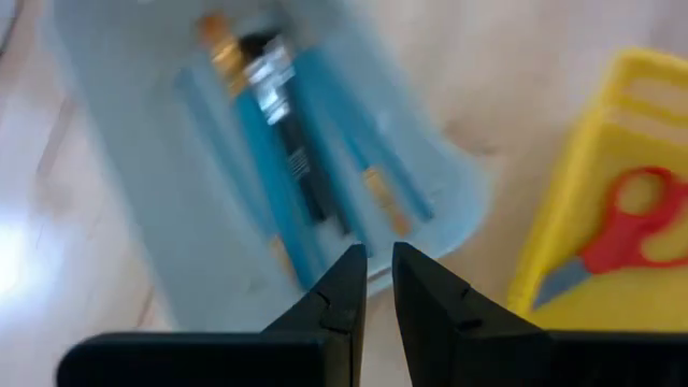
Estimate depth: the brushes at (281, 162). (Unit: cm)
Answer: It's about 20.8 centimetres away.
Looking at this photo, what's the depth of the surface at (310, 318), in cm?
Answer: Its depth is about 6.2 centimetres.
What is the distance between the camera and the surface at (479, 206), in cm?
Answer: Looks like 19.2 centimetres.
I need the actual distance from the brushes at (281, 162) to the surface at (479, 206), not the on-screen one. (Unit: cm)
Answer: About 11.7 centimetres apart.
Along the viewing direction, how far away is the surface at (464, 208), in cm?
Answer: About 19.3 centimetres.
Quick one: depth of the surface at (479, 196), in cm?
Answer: It's roughly 19.2 centimetres from the lens.
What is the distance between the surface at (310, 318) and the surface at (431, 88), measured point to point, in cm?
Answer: It's about 17.1 centimetres.
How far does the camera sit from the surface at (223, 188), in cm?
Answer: Close to 21.4 centimetres.
